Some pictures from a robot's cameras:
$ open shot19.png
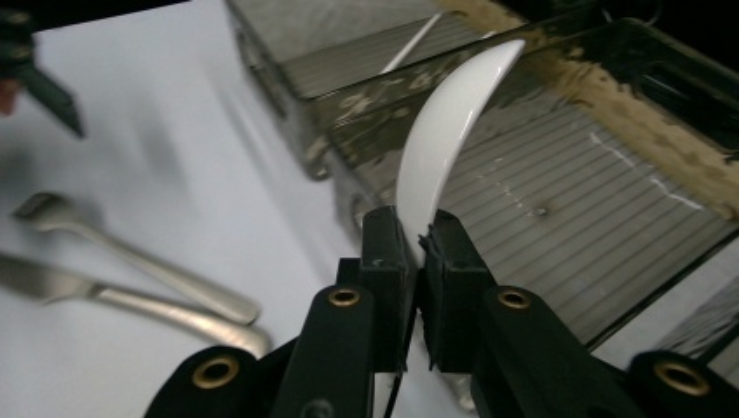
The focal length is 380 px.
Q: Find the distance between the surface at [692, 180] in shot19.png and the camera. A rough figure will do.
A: 28 cm
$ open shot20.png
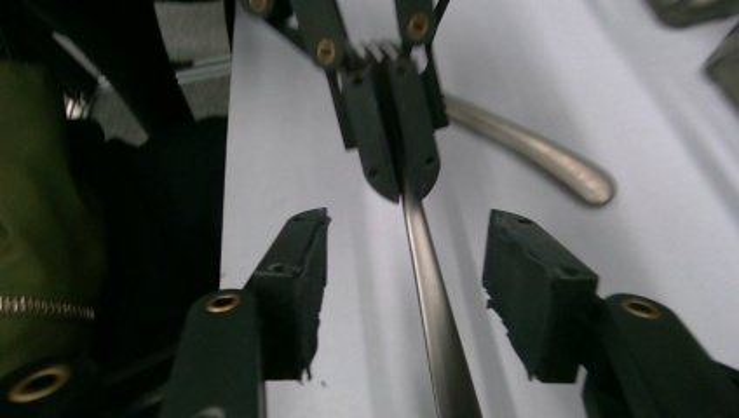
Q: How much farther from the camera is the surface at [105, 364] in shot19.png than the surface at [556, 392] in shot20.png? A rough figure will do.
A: 6 cm
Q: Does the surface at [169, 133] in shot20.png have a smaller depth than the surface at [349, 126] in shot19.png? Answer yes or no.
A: no
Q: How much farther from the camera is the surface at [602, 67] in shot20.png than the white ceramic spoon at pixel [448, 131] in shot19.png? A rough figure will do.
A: 12 cm
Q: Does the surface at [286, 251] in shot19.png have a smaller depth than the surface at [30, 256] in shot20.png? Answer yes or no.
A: no
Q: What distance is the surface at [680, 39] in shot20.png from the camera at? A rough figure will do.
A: 22 cm
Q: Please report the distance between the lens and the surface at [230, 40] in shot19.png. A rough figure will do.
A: 38 cm
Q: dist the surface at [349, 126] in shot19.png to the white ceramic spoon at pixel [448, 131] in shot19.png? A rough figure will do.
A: 13 cm
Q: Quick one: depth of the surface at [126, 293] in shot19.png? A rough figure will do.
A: 22 cm
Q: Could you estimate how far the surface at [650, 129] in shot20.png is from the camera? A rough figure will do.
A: 19 cm
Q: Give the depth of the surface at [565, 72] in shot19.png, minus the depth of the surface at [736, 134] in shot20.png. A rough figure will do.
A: 12 cm
